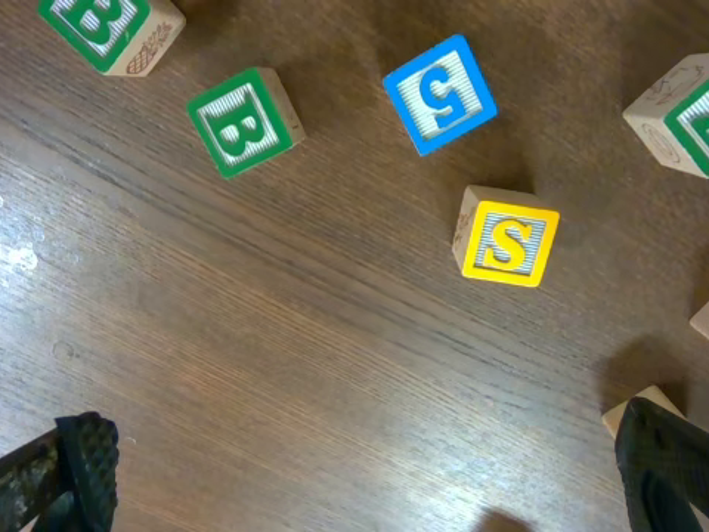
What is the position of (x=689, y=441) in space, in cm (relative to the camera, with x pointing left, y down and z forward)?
(-5.0, 2.6, 7.2)

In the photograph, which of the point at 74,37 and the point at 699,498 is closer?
the point at 699,498

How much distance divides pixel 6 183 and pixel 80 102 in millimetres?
55

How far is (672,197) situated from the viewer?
0.197 m

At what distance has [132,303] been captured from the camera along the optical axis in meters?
0.233

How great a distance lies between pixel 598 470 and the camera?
248 millimetres

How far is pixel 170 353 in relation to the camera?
24.2 cm

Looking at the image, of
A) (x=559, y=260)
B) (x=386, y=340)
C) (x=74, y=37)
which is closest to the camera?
(x=74, y=37)

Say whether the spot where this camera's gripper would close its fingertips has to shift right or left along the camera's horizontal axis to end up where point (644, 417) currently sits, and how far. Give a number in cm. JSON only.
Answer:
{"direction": "right", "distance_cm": 5.2}

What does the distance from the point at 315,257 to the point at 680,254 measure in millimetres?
158

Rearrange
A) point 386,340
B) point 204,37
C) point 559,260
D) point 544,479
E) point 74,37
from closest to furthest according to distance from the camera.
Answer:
point 74,37 < point 204,37 < point 559,260 < point 386,340 < point 544,479

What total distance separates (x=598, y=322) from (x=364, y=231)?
0.115m

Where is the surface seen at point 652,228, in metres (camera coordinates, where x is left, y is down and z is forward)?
(-0.126, -0.016, 0.202)

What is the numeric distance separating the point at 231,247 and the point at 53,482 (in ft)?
0.503

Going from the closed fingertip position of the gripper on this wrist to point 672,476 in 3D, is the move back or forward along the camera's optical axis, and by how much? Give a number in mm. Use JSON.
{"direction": "back", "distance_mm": 23}

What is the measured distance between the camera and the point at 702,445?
7.0 centimetres

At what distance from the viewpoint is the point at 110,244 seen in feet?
0.731

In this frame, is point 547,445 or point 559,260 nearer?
point 559,260

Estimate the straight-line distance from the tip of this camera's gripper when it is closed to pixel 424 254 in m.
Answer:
0.129

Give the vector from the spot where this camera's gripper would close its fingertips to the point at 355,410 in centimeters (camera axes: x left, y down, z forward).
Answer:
(-0.2, 4.0, 15.1)

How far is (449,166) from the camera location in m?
0.199

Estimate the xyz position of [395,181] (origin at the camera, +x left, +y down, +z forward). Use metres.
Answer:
(-0.017, -0.036, 0.203)

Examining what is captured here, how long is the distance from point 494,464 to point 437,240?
0.420ft

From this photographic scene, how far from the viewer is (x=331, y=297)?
0.224 meters

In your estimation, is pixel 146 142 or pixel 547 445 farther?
pixel 547 445

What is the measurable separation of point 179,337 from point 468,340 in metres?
0.142

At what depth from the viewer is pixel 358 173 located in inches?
7.99
